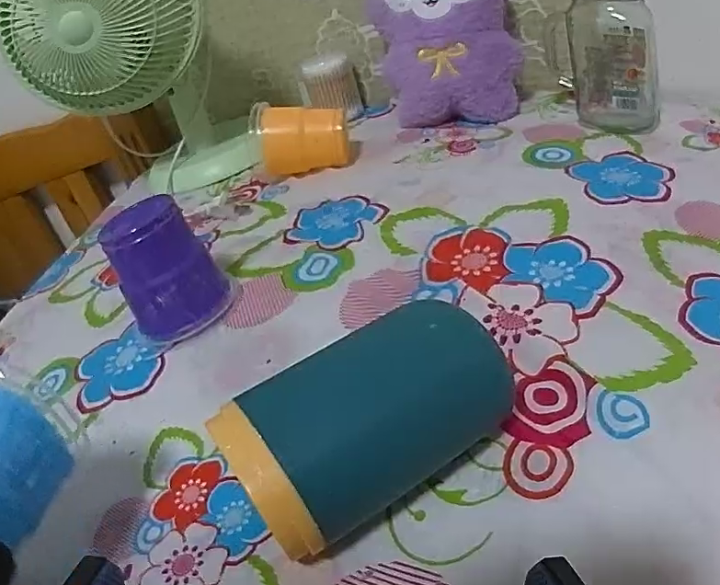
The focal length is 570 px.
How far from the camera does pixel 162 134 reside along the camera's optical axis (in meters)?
0.74

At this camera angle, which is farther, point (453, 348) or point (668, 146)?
point (668, 146)

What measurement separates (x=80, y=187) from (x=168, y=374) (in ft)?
1.99

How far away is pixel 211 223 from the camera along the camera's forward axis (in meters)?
0.49

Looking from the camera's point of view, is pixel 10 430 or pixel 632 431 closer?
pixel 10 430

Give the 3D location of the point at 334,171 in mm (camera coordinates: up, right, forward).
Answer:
(111, -22, 509)

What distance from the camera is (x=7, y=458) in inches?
7.08

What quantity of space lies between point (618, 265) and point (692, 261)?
4.8cm

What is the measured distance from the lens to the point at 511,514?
0.641 ft

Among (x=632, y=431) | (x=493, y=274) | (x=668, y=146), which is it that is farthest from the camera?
(x=668, y=146)

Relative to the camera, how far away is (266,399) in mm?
195

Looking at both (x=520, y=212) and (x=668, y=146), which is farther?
(x=668, y=146)

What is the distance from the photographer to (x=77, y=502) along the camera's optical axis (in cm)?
25.3

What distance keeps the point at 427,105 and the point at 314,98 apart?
154 millimetres

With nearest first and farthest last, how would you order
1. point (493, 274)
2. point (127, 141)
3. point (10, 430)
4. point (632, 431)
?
point (10, 430) < point (632, 431) < point (493, 274) < point (127, 141)

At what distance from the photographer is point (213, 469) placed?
0.25 meters

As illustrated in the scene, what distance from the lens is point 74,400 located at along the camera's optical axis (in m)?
0.33

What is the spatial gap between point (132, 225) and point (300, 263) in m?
0.12

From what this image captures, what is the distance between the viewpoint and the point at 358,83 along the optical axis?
0.65m

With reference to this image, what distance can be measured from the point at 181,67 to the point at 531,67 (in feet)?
1.18

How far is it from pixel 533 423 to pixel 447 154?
1.013 ft

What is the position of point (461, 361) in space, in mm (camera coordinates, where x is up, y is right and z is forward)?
(-25, 37, 203)

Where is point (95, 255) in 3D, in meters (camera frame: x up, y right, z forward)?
(0.046, -0.259, 0.520)
